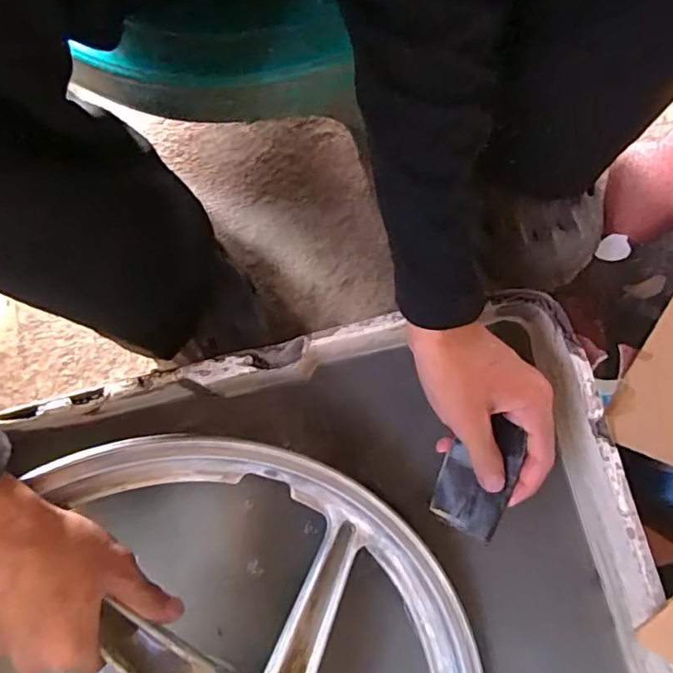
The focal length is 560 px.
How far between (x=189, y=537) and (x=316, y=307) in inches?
9.19

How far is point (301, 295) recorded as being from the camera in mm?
550

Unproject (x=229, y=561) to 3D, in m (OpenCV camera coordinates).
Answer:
(-0.084, 0.178, 0.450)

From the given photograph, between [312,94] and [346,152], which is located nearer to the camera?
[312,94]

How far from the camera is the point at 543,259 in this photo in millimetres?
487

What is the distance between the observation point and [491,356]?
37.4 cm

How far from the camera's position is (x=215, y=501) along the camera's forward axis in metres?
0.462

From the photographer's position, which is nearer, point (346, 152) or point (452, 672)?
point (452, 672)

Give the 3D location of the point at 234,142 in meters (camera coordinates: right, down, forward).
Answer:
(-0.105, -0.201, 0.583)

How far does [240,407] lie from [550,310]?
28.6cm

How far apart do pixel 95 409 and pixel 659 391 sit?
0.425m

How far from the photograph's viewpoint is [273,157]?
578 mm

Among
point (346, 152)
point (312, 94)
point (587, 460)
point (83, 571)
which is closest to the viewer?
point (83, 571)

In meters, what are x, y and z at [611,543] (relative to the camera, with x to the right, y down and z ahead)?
(0.202, 0.152, 0.411)

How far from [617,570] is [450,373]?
204mm

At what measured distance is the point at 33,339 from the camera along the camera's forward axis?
0.567 meters

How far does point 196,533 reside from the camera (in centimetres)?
45.3

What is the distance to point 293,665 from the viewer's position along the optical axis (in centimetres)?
41.5

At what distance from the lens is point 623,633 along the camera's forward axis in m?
0.423

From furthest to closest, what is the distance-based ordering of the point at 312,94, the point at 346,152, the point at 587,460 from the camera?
the point at 346,152 > the point at 312,94 > the point at 587,460

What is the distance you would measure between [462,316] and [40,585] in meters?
0.292

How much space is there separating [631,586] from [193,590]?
323mm

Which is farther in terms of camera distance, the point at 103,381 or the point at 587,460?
the point at 103,381
